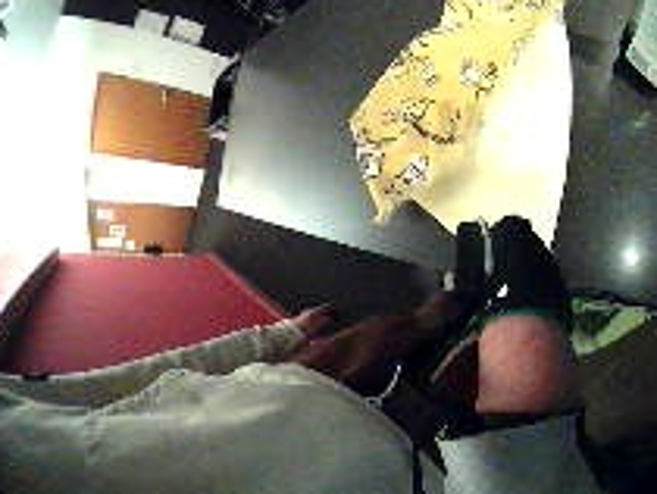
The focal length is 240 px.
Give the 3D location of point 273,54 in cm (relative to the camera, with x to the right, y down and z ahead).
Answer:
(-17.1, -57.8, 57.8)

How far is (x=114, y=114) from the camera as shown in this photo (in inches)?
89.66

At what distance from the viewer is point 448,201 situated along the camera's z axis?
0.917 feet

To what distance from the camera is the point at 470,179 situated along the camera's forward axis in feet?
0.829

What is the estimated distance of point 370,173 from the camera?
29.9 centimetres

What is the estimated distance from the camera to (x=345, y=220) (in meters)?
0.424

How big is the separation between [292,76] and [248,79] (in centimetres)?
31.1

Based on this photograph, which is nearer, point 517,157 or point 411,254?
point 517,157

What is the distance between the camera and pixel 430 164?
257mm

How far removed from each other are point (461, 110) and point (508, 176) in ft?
0.303

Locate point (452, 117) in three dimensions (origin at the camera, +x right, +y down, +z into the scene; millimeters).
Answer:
(144, -144, 233)

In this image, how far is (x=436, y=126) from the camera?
24.4cm

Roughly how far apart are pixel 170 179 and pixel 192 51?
2038 millimetres

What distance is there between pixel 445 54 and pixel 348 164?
234 mm

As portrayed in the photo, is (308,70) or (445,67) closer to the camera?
(445,67)

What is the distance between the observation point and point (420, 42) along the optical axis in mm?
231

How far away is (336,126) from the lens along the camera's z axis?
420mm

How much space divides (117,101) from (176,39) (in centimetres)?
119.7

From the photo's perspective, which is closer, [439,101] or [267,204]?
[439,101]

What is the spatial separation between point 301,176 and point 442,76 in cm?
34.2

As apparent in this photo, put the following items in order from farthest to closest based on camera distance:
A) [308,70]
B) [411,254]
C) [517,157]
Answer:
[308,70] → [411,254] → [517,157]

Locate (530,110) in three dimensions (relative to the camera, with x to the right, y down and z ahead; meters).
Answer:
(0.221, -0.136, 0.184)

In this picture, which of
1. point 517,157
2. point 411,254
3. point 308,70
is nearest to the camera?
point 517,157
